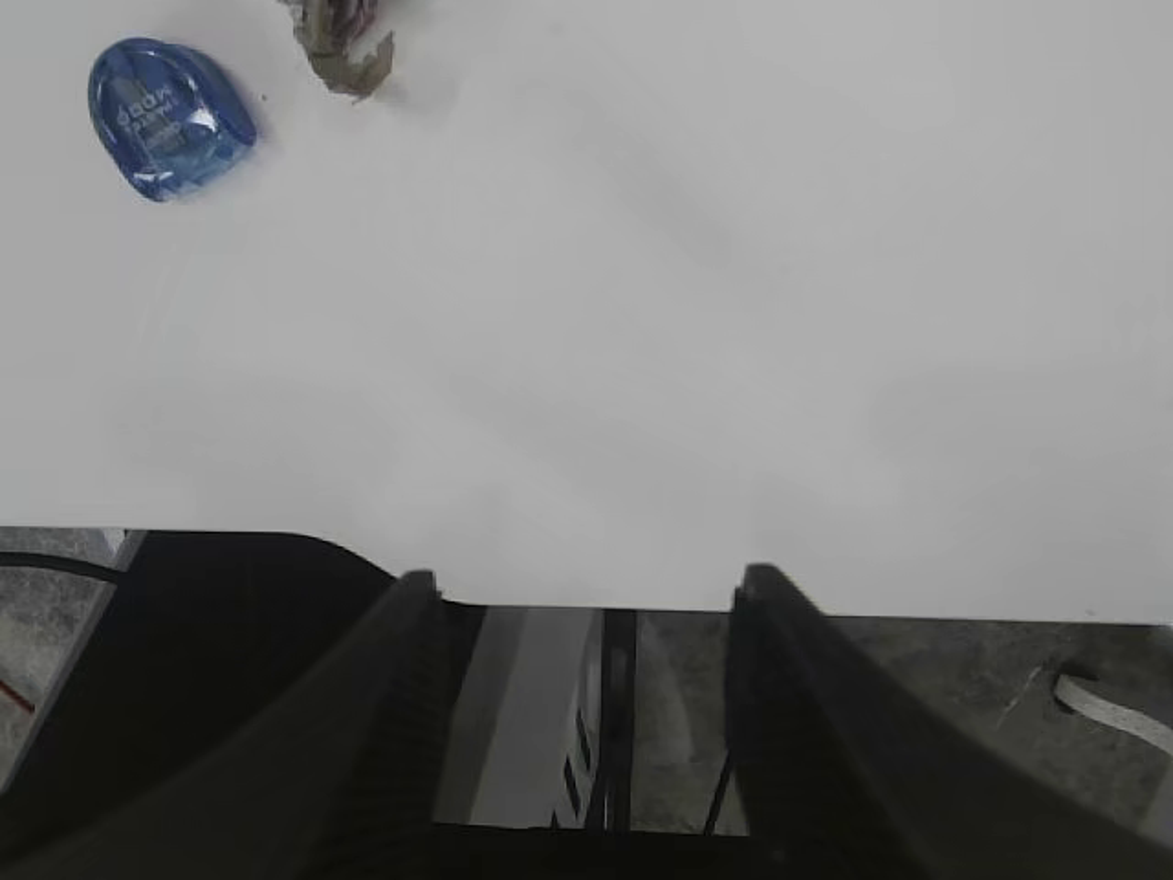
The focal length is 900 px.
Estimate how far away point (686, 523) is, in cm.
28.9
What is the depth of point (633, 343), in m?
0.27
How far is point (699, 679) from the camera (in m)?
1.14
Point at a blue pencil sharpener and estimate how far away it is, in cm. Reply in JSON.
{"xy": [173, 123], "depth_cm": 24.7}
